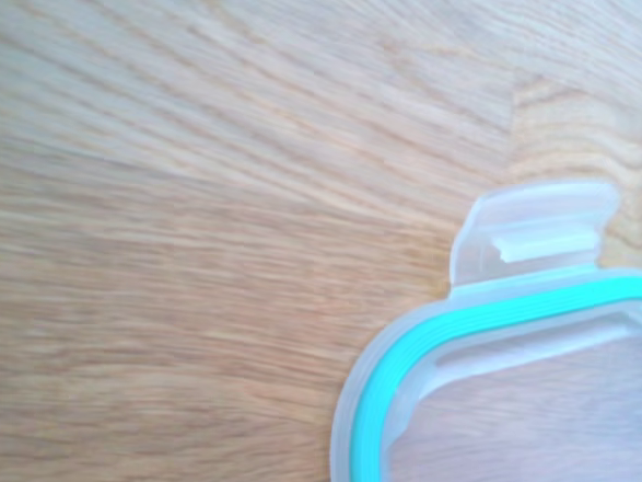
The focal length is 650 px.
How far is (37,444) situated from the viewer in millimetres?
128

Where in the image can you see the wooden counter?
(183,193)

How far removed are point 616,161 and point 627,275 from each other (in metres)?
0.04

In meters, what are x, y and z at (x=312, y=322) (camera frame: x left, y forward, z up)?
(0.002, 0.154, -0.019)

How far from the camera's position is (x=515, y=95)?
187mm

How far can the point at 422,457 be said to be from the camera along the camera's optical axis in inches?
6.37

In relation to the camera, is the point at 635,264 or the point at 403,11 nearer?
the point at 403,11

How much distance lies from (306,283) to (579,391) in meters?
0.09

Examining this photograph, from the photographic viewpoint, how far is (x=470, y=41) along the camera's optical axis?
182 mm

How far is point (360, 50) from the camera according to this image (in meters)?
0.17

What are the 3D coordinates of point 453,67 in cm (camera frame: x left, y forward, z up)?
(-3.6, 17.9, 4.7)

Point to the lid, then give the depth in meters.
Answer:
[489, 411], 0.172 meters

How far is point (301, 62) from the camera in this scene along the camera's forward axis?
0.16 m

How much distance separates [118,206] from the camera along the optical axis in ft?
0.45

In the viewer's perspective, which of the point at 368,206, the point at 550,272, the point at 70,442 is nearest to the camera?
the point at 70,442

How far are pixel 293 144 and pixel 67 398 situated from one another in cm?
7.4

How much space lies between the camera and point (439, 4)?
179 mm

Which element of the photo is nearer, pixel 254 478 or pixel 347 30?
pixel 254 478
